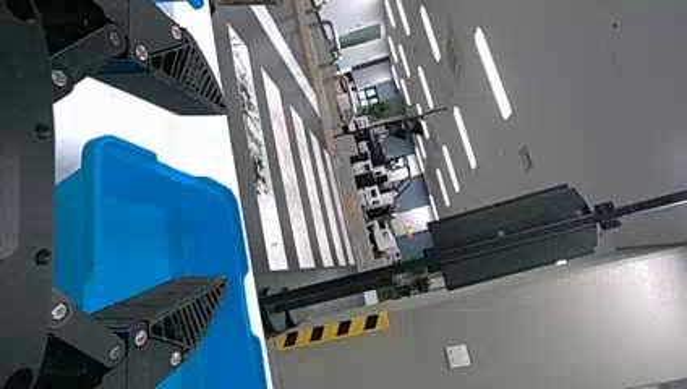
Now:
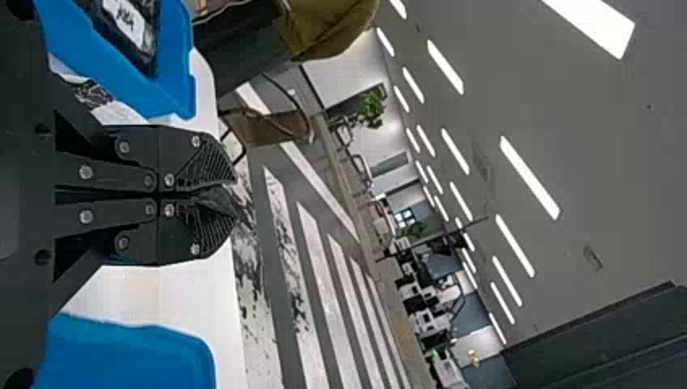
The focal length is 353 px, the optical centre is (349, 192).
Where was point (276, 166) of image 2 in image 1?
[241, 24]
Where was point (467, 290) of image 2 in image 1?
[414, 173]
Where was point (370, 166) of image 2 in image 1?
[340, 34]
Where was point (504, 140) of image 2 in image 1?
[480, 33]
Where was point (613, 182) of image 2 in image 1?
[562, 92]
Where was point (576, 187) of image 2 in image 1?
[531, 91]
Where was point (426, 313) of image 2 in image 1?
[374, 189]
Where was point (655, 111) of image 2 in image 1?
[618, 29]
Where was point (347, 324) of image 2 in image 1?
[302, 192]
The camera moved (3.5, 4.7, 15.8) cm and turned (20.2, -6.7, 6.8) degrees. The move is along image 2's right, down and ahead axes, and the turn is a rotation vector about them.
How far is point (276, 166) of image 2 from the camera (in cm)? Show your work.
Match in image 1: (241, 24)
Lens distortion: small
With the camera's turn undone = (241, 24) rotated by (-20.2, 6.7, -6.8) degrees = (282, 172)
Parallax in x = 282 − 276 = 6 px, too small to triangulate
Estimated depth ≈ 390.4 cm
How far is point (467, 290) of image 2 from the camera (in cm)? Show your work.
Match in image 1: (414, 173)
Lens distortion: small
With the camera's turn undone = (414, 173) rotated by (-20.2, 6.7, -6.8) degrees = (467, 291)
Parallax in y = 291 − 290 = 1 px, too small to triangulate
Estimated depth ≈ 1000.8 cm
